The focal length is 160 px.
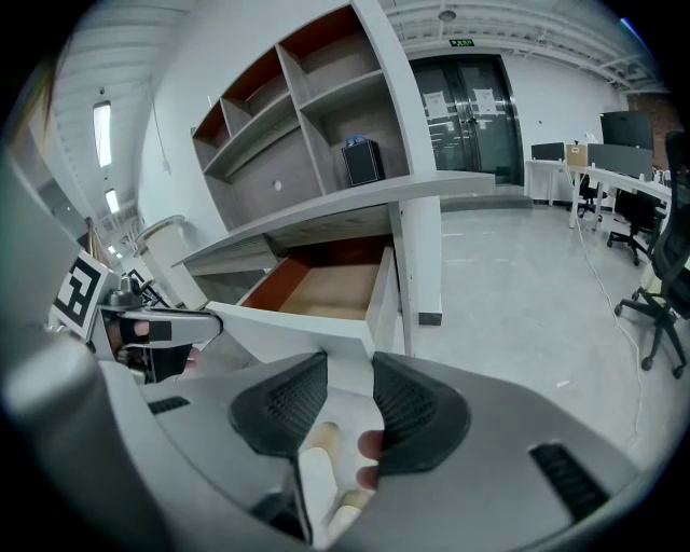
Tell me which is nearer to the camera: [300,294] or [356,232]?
[356,232]

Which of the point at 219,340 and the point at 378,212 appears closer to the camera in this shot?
the point at 378,212

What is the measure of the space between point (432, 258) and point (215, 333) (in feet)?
2.20

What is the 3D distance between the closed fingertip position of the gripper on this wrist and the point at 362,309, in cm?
9.6

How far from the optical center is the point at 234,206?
2.366 ft

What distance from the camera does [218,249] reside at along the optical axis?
32.2cm

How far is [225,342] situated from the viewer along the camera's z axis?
0.77 metres

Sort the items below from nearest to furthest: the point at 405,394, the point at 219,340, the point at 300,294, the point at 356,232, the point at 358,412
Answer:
the point at 405,394 → the point at 356,232 → the point at 300,294 → the point at 358,412 → the point at 219,340

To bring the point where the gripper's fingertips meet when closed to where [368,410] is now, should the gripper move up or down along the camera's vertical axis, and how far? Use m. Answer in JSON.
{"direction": "down", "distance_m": 0.475}

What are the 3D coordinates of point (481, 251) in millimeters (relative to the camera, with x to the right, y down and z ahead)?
(1146, -204, 1172)

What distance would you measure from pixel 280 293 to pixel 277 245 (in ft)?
0.29

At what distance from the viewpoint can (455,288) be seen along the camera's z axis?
93.0 centimetres

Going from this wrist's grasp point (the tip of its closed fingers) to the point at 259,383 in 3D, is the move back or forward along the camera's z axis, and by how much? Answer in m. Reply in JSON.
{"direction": "back", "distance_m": 0.047}

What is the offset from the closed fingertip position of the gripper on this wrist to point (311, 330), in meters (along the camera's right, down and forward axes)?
(-0.018, -0.017, -0.005)

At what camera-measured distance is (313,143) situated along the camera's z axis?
392 mm

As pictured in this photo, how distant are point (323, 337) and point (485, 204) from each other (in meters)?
3.14

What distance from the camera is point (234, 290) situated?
2.351 ft

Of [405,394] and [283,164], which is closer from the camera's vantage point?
[405,394]

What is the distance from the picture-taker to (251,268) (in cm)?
31.8

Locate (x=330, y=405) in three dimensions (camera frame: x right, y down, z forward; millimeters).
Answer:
(-77, 547, 571)

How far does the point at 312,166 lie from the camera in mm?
538

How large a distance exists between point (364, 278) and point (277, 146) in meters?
0.67

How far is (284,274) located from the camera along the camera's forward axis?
258 mm

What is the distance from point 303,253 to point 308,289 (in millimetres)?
77

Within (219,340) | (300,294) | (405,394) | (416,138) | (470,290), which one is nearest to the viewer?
(405,394)

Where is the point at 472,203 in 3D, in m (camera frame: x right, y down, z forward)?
(2.006, -1.168, 2.133)

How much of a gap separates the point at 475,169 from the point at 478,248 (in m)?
2.04
